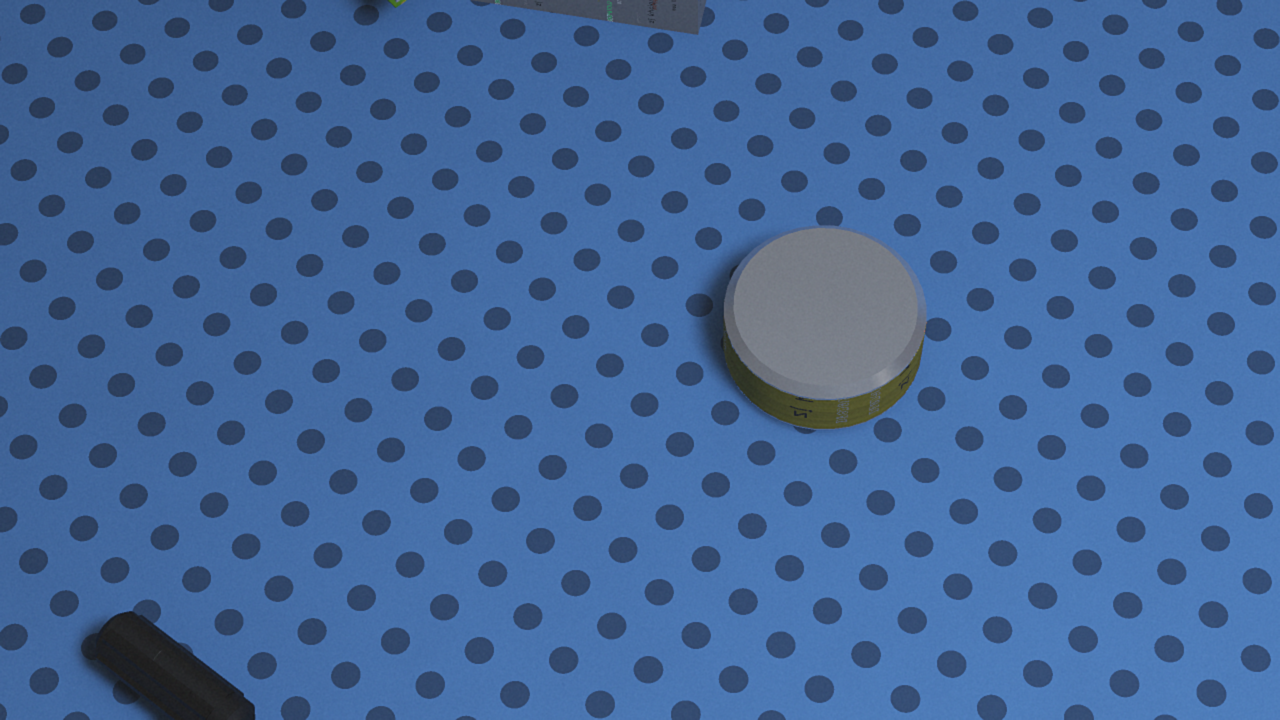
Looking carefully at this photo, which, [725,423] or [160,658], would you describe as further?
[725,423]

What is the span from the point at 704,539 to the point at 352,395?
0.165 meters

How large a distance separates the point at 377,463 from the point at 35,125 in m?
0.240

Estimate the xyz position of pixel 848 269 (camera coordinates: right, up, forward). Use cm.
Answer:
(8.8, 3.8, 112.0)

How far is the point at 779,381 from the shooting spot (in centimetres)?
109.6

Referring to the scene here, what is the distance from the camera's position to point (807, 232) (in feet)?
3.707

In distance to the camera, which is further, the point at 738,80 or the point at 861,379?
the point at 738,80

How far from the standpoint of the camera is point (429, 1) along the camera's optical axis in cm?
123.9

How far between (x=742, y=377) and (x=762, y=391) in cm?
1.2

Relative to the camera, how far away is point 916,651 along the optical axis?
1.071 metres

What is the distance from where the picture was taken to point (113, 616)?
1.063 m

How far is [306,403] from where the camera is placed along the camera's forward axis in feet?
3.718

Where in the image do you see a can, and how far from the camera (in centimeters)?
[824,327], 110.6 centimeters

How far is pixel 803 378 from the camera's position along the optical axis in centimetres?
109.4

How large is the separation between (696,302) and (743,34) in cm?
14.6

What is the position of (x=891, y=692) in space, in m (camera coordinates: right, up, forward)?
(0.100, -0.133, 1.062)

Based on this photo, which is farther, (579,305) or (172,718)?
(579,305)

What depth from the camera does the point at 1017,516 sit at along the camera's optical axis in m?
1.100
